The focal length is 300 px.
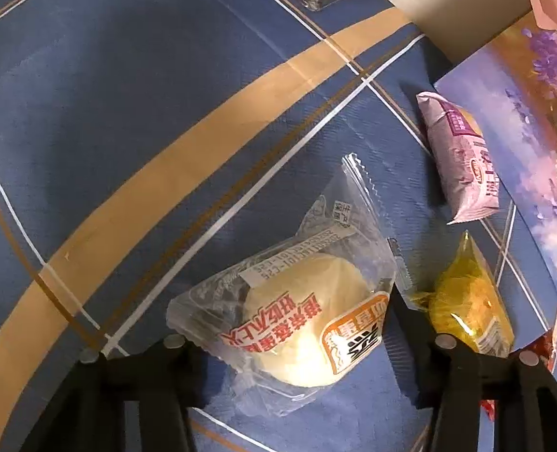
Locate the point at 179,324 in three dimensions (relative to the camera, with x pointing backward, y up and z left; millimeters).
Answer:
(-90, -32, 33)

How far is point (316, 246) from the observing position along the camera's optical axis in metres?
0.104

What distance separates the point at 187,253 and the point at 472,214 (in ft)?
0.600

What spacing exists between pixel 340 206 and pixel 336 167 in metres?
0.055

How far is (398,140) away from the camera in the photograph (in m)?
0.192

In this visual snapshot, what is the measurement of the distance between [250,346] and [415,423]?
0.500 ft

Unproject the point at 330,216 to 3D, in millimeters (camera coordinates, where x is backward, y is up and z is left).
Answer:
(-117, 4, -21)

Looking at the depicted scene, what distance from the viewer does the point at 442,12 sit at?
22.1 centimetres

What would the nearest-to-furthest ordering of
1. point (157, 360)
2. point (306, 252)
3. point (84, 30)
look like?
point (157, 360)
point (306, 252)
point (84, 30)

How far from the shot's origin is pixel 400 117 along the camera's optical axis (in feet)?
0.652

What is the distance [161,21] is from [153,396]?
7.64 inches

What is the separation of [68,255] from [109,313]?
0.103 feet

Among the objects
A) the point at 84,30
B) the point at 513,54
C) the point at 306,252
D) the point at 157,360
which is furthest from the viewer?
the point at 513,54

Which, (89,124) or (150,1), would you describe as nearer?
(89,124)

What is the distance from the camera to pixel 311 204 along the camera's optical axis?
0.512 ft

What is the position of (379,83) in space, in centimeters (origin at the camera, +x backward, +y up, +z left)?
(-19.9, 11.0, -7.6)

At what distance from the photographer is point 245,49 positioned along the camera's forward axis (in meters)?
0.162

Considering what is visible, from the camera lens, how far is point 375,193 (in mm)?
173

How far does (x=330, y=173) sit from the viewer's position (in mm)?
165

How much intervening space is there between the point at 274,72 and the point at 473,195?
153 millimetres

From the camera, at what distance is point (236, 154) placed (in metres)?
0.147

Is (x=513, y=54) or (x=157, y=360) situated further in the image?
(x=513, y=54)

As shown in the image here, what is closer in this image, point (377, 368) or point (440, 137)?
point (377, 368)
